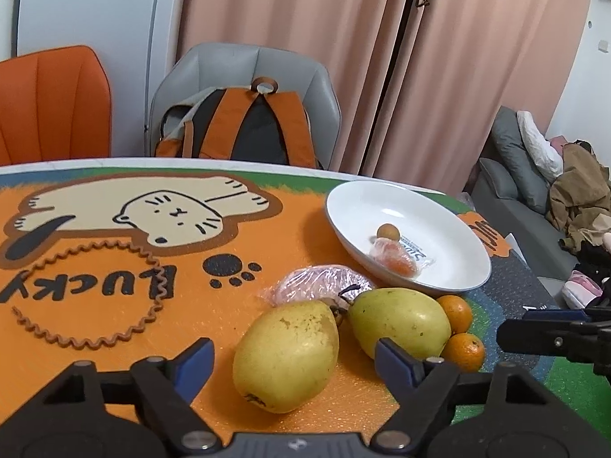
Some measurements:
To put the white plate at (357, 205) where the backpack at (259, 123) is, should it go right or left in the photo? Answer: left
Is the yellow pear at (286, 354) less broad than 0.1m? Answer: yes
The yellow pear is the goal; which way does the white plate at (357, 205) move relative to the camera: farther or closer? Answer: closer
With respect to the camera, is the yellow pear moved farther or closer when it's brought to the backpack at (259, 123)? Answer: farther
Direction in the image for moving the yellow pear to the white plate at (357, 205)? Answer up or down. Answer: up
